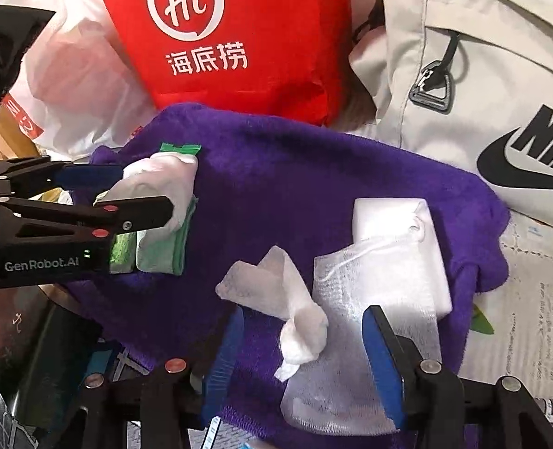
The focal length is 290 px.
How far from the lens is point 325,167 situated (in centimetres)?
22.9

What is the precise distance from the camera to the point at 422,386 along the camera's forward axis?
6.4 centimetres

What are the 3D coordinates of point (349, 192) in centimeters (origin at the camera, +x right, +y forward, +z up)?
(5.6, 21.3, 2.5)

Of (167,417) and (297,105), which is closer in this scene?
(167,417)

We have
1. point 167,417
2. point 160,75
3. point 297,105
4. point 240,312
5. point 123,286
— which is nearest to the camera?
point 167,417

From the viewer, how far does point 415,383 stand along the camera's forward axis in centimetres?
6.5

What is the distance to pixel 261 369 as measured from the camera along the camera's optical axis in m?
0.16

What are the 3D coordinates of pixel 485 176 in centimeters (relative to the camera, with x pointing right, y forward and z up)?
(15.4, 16.8, 3.8)

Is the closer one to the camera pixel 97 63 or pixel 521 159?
pixel 521 159

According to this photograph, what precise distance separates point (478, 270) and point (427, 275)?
0.04 meters

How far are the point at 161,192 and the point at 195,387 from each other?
0.15 meters

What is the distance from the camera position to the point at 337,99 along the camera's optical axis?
0.25m

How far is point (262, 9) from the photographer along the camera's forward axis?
17.3 centimetres

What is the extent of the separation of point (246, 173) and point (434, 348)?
201 millimetres

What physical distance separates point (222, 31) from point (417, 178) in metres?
0.20

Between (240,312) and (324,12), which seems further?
(324,12)

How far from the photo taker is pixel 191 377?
0.07 metres

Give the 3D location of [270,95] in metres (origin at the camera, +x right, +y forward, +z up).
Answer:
(-0.007, 0.243, 0.119)

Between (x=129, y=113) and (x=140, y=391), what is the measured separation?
351mm

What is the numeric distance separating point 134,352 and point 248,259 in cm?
10.2

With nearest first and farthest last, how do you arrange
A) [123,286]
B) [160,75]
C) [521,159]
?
1. [521,159]
2. [123,286]
3. [160,75]

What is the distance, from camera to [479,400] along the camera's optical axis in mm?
55

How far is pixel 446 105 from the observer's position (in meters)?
0.16
